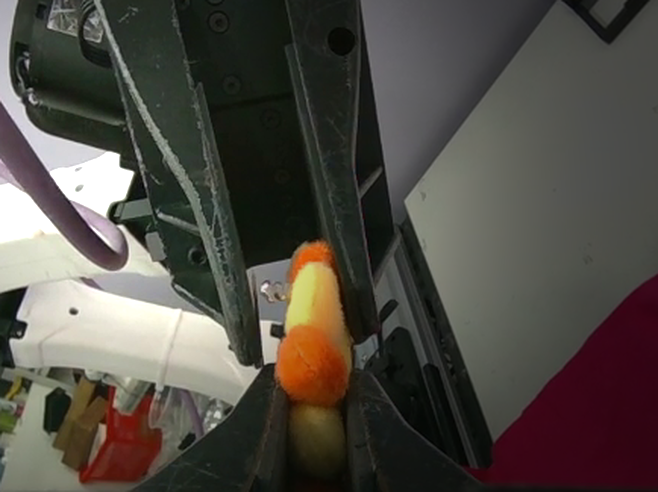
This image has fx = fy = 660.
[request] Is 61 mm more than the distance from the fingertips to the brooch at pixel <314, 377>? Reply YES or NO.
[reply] YES.
